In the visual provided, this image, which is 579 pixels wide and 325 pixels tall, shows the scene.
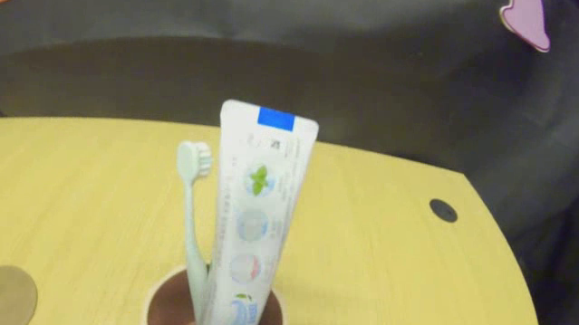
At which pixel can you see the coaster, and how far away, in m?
[1, 301], 0.145 m

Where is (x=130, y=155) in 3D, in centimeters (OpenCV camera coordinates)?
(-21.9, -2.1, 38.1)

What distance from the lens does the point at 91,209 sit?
276 mm

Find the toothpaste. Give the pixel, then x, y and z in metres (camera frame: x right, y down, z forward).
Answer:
(251, 227), at (-0.013, 0.025, 0.099)

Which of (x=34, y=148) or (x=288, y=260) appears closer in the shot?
(x=288, y=260)

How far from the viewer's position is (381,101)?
1.525 feet

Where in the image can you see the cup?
(178, 316)

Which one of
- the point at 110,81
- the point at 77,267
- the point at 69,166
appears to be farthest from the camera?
the point at 110,81

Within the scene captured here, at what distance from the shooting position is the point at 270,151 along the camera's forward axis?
99 mm

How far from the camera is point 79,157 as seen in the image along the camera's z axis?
35.7 centimetres

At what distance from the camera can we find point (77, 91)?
0.426 m

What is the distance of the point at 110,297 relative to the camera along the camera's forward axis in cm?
19.1

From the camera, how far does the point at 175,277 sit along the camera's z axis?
134mm

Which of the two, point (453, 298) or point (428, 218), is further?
point (428, 218)

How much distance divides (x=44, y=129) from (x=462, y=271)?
2.357 feet

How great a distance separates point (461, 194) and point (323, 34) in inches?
14.66

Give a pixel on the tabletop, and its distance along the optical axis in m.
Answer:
(72,195), 0.289 m

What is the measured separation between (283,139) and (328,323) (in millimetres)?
204

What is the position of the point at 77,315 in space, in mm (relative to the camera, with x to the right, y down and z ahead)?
(-169, 135, 166)

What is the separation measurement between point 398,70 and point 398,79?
0.017 m

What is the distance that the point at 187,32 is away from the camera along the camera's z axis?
1.270ft
